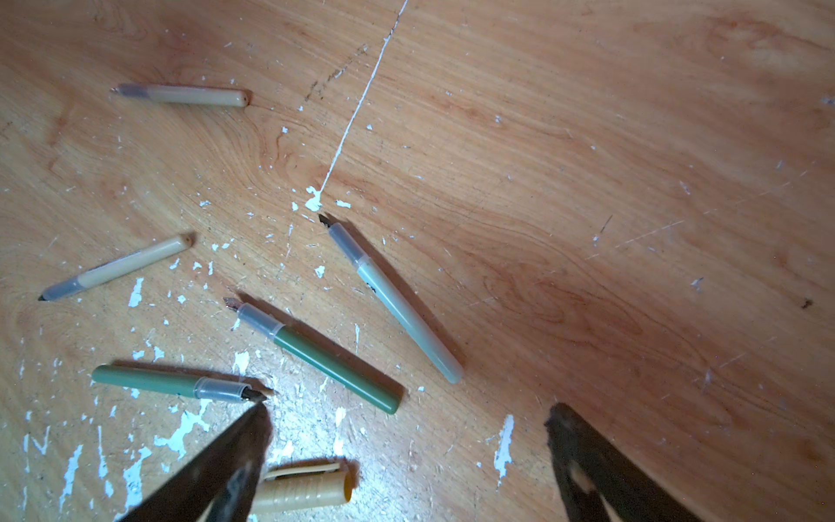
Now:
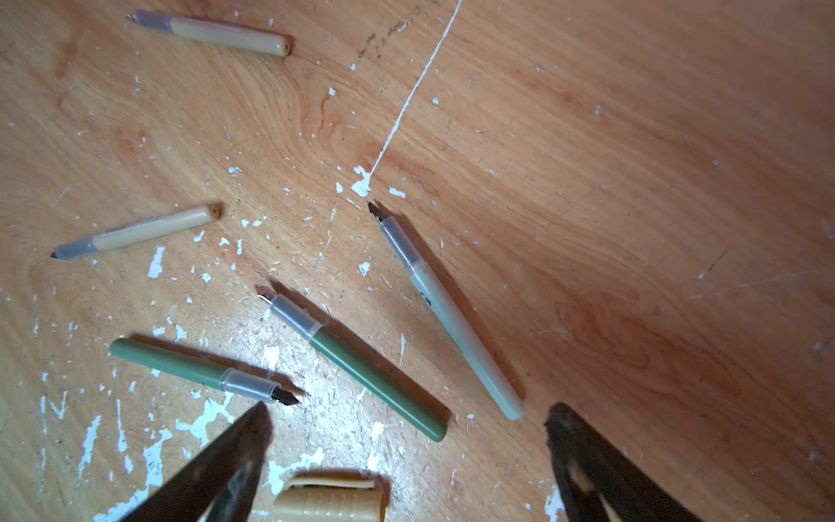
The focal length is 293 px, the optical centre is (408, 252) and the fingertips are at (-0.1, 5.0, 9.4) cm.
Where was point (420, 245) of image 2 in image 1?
[365, 244]
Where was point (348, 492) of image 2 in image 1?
[315, 476]
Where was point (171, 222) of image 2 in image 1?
[148, 254]
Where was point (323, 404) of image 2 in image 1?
[290, 399]
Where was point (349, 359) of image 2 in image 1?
[310, 351]
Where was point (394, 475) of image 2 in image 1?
[358, 456]
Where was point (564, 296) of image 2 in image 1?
[488, 271]
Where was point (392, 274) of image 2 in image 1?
[344, 273]
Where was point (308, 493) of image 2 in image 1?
[278, 483]
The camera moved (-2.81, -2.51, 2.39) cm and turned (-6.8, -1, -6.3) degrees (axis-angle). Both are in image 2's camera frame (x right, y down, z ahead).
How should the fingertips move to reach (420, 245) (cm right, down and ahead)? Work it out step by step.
In image 1: (365, 244)
Lens distortion: small
Without the rotation = (365, 244) rotated by (6.8, 1, 6.3) degrees = (373, 205)
Disparity in x = 373 - 420 = -47 px
Pixels from centre = 373 - 408 = -35 px
Depth = (focal length · move right - pixels from centre · move ahead) / disparity = (293 · (-2.81) - (-35) · 2.39) / (-47) = (-823.33 - (-83.65)) / (-47) = -739.68 / (-47) = 15.7 cm
Right of the camera = (x - centre x) · depth / focal length = (420 - 408) · 15.7 / 293 = 0.6 cm
Down from the camera = (y - centre y) · depth / focal length = (245 - 252) · 15.7 / 293 = -0.4 cm
From the fingertips = (right, down, depth) - fingertips = (0.6, -0.4, 15.7) - (-0.1, 5.0, 9.4) = (0.7, -5.4, 6.3) cm
Between the fingers? no
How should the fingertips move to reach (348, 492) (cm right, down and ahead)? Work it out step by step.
In image 1: (315, 476)
Lens distortion: small
Without the rotation = (315, 476) rotated by (6.8, 1, 6.3) degrees = (307, 414)
Disparity in y = 414 - 492 = -78 px
Pixels from centre = 414 - 252 = 162 px
Depth = (focal length · move down - pixels from centre · move ahead) / disparity = (293 · (-2.51) - 162 · 2.39) / (-78) = (-735.43 - 387.18) / (-78) = -1122.61 / (-78) = 14.4 cm
Right of the camera ≈ -2.9 cm
Down from the camera ≈ 11.0 cm
From the fingertips = (right, down, depth) - fingertips = (-2.9, 11.0, 14.4) - (-0.1, 5.0, 9.4) = (-2.8, 6.0, 5.0) cm
Between the fingers? no
